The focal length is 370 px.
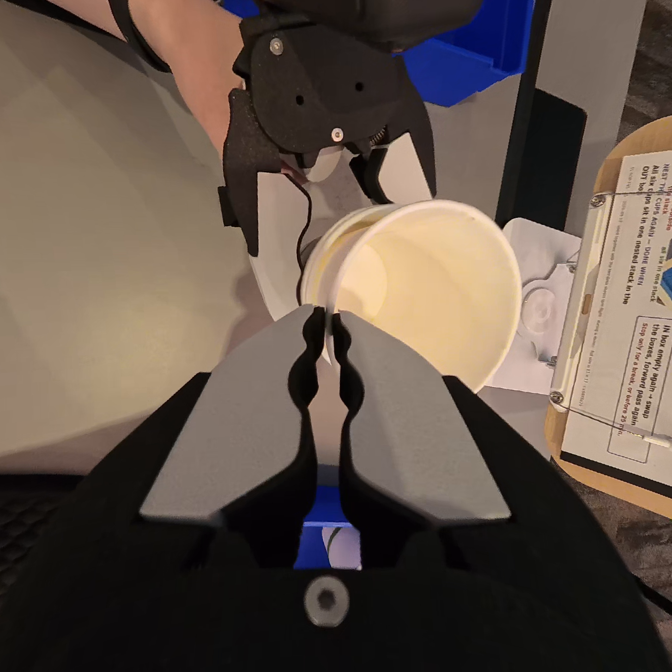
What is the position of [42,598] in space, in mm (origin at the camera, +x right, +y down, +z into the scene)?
(-41, 36, 50)

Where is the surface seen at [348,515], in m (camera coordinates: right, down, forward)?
(0.002, 0.036, 0.074)

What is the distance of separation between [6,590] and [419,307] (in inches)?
17.57

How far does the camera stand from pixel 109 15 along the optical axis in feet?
0.768

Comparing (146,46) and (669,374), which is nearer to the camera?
(146,46)

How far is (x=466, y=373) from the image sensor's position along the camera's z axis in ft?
0.568

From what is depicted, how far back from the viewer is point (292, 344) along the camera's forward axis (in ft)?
0.344

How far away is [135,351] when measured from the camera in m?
0.365

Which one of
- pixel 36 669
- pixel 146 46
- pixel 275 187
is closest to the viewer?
pixel 36 669

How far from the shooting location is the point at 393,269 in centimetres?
20.3

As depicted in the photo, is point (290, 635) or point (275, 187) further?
point (275, 187)

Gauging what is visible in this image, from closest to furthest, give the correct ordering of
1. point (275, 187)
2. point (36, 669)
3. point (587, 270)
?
point (36, 669) < point (275, 187) < point (587, 270)

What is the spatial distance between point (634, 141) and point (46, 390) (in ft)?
1.959

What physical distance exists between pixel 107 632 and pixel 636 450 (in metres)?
0.413

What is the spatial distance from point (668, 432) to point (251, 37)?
16.05 inches

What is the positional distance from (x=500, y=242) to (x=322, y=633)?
0.149 m

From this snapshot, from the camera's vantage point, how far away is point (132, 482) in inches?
2.60

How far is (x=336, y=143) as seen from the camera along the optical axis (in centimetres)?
18.2

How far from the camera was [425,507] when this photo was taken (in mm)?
64

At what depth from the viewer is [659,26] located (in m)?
1.533

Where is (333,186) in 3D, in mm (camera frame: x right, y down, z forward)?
(-4, -165, 414)

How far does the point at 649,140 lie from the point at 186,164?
43.1cm

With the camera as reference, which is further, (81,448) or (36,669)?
(81,448)
